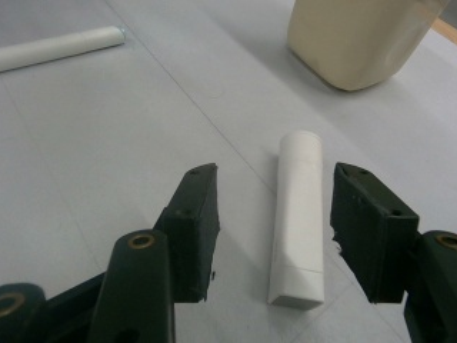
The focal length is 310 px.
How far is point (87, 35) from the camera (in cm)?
20.4
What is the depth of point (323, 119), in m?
0.217
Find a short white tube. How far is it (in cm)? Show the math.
Pixel: (299, 215)
Edges: (295, 132), (295, 307)
Apparent span = 307 - 132 = 175 px
Real span ≈ 8.9 cm
Depth = focal length × real span / apparent span = 310 × 8.9 / 175 = 15.8 cm
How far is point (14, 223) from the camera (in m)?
0.137
